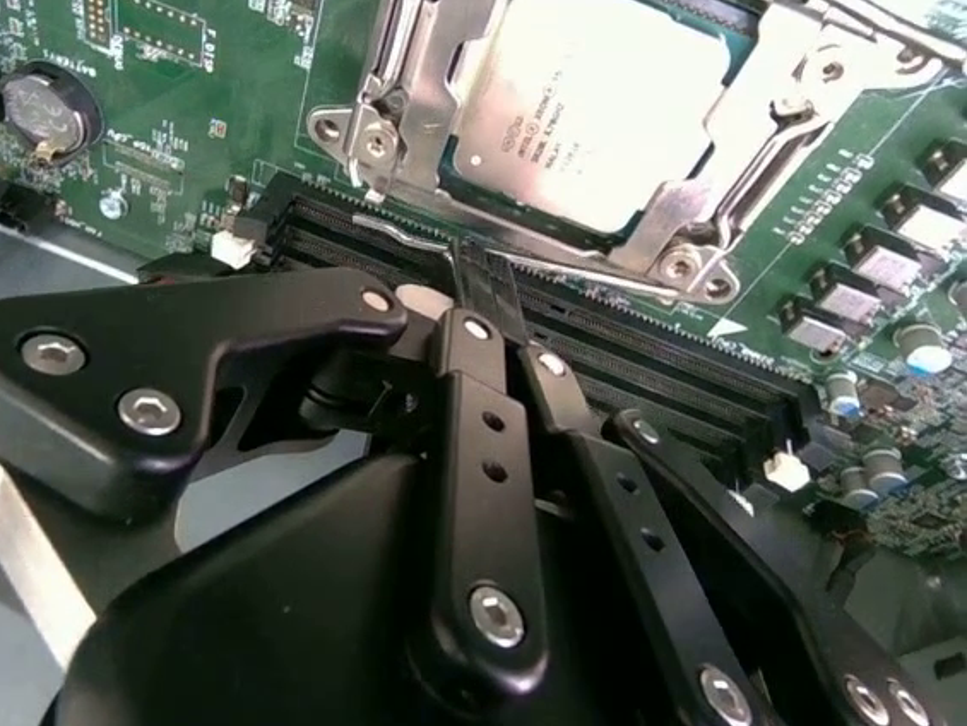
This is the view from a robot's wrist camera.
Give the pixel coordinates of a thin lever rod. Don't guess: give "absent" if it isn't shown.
[397, 232]
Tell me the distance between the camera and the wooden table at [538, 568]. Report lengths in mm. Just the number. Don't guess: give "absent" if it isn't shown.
absent
